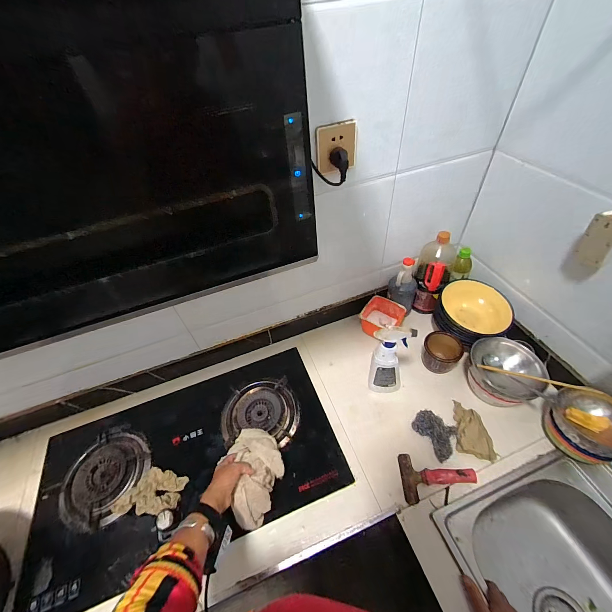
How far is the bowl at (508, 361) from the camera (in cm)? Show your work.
Endpoints: (466, 373), (548, 373)
Actual size ≈ 20.8 cm
Size in pixels = 548 - 466 = 82 px
Focal length ≈ 290 px
Depth = focal length · actual size / size in pixels = 290 · 20.8 / 82 = 73.6 cm
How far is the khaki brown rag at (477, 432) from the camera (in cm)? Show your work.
Endpoints: (457, 401), (478, 459)
Actual size ≈ 15.1 cm
Size in pixels = √((478 - 457)² + (459 - 401)²) = 62 px
Depth = focal length · actual size / size in pixels = 290 · 15.1 / 62 = 70.6 cm
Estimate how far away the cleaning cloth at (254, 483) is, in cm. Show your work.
Endpoints: (250, 428), (257, 529)
Actual size ≈ 22.9 cm
Size in pixels = √((257 - 250)² + (529 - 428)²) = 101 px
Depth = focal length · actual size / size in pixels = 290 · 22.9 / 101 = 65.8 cm
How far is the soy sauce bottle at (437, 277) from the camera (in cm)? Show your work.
Endpoints: (444, 231), (421, 313)
Actual size ≈ 26.3 cm
Size in pixels = √((444 - 421)² + (313 - 231)²) = 85 px
Depth = focal length · actual size / size in pixels = 290 · 26.3 / 85 = 89.7 cm
